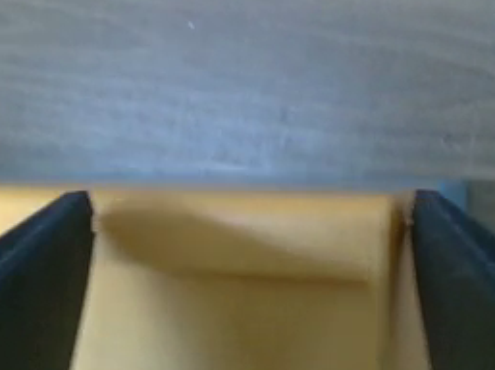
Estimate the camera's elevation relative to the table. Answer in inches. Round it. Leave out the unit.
11
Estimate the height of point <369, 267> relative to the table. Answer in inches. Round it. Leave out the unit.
6
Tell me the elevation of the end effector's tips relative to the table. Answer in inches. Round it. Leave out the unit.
6
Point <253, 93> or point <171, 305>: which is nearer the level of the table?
point <253, 93>
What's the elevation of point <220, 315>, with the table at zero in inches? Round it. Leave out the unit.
6
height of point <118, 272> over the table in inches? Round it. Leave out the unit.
6
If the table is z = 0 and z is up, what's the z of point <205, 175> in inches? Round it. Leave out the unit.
0
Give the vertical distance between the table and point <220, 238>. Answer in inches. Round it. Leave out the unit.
6
